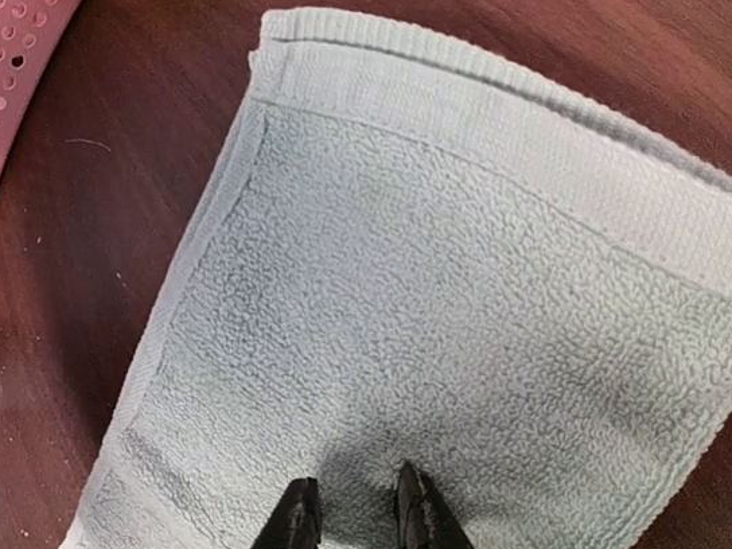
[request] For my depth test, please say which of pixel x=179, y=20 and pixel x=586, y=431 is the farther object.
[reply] pixel x=179, y=20
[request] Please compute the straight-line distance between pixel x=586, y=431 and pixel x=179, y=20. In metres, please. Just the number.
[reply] 0.193
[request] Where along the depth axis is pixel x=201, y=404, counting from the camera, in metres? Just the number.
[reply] 0.119
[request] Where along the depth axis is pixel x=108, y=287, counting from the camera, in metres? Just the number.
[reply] 0.158
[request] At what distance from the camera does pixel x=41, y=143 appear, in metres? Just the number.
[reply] 0.205
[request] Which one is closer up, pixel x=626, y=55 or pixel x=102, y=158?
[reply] pixel x=626, y=55
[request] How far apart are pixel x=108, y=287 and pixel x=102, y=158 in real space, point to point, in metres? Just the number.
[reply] 0.057
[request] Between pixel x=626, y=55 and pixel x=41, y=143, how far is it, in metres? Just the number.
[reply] 0.273
